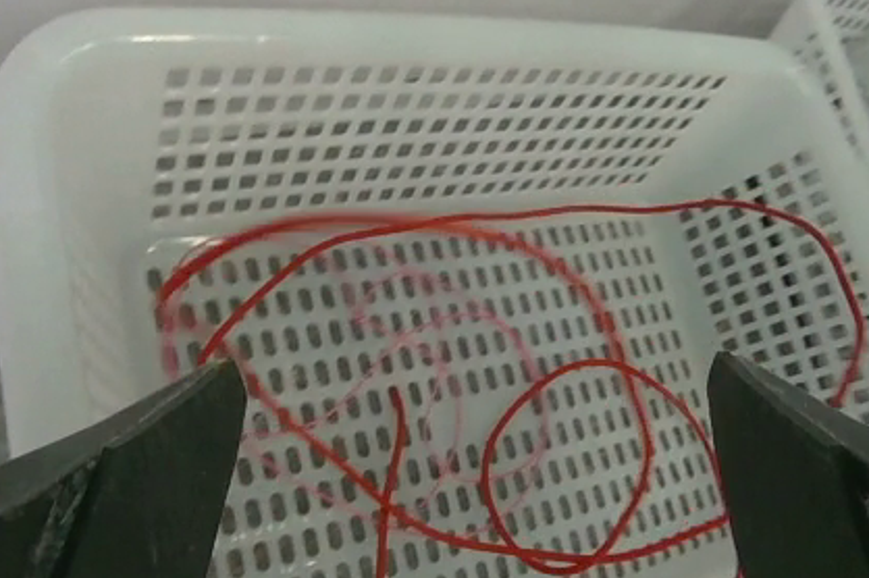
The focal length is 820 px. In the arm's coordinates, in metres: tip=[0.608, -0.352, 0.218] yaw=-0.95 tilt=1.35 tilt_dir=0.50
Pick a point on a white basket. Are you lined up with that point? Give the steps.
White basket: at (154, 129)
Going straight down, the gripper lands at: (255, 520)
Gap right in the image ≈ -0.060 m
Gap up in the image ≈ 0.112 m
Image right, in the arm's axes = (cos(yaw), sin(yaw)) = (cos(-0.95), sin(-0.95)) = (0.582, -0.813)
Image up, in the arm's axes = (-sin(yaw), cos(yaw)) = (0.813, 0.582)
Move = gap right × image right + gap up × image up = -0.060 × (0.582, -0.813) + 0.112 × (0.813, 0.582) = (0.056, 0.114) m
New position = tip + move = (0.608, -0.352) + (0.056, 0.114) = (0.664, -0.238) m
Length of the move = √(0.056² + 0.114²) = 0.127 m
Lined up (within 0.02 m)? 0.127 ≥ 0.02, so no
